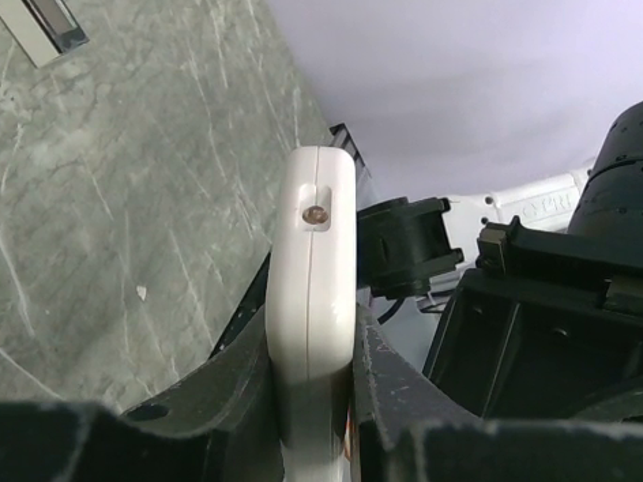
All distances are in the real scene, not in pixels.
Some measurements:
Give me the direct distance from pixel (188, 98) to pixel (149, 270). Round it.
My estimate is 0.17m.
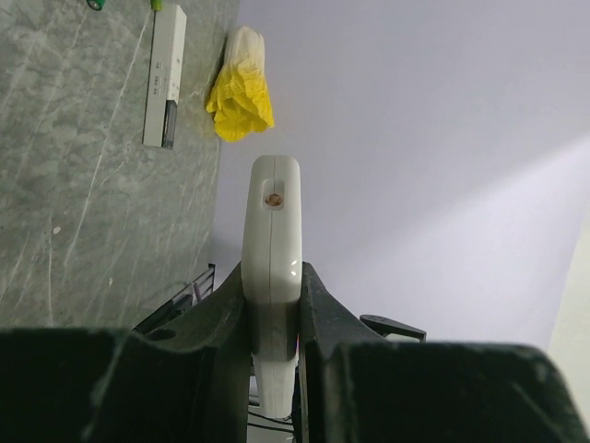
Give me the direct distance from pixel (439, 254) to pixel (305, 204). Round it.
My estimate is 0.34m.
